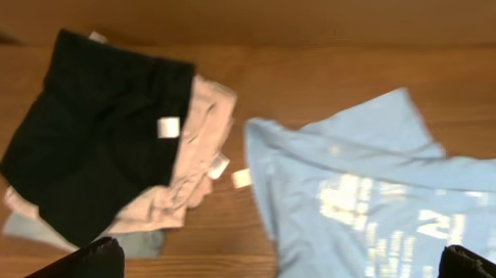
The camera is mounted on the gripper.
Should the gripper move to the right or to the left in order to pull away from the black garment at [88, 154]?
right
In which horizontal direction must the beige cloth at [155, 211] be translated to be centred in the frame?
right
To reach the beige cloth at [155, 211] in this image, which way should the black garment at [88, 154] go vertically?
down
